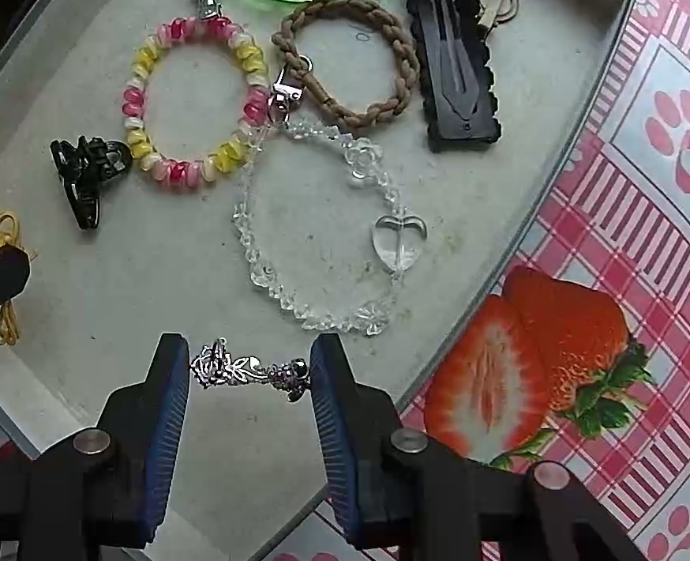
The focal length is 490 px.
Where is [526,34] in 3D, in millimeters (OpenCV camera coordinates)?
(79, -96, 171)

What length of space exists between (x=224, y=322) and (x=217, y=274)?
1.8cm

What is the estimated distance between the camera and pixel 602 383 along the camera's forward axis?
0.558 ft

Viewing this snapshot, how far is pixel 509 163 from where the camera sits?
0.563ft

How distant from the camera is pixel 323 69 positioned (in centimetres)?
17.6

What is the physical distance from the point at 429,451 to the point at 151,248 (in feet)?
0.459

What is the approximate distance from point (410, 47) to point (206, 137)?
3.42 inches

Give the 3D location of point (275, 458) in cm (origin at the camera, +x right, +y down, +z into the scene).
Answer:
(-2.4, 6.8, 17.6)

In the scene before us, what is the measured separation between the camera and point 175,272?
0.179 m

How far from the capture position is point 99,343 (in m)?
0.181

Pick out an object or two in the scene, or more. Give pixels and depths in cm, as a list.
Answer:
- silver clip (249, 369): 13.3 cm

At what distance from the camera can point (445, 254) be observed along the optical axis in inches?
6.80

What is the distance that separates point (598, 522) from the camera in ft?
0.219

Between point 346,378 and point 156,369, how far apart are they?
0.041 meters

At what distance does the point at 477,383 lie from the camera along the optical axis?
17.5cm
